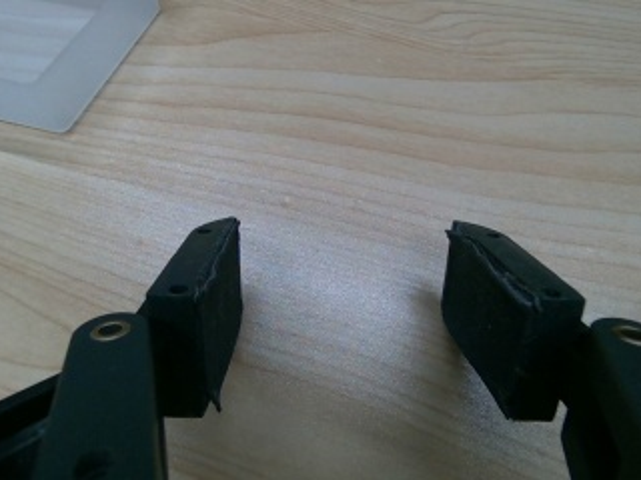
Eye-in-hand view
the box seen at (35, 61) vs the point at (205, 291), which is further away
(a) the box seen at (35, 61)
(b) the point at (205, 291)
(a) the box seen at (35, 61)
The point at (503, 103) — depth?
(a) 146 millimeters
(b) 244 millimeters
(a) 146 millimeters
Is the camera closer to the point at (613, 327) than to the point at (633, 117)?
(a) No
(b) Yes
(b) Yes
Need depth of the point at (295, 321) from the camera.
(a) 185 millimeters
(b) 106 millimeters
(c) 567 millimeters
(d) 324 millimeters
(b) 106 millimeters
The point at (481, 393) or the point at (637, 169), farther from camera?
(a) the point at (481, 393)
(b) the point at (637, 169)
(b) the point at (637, 169)
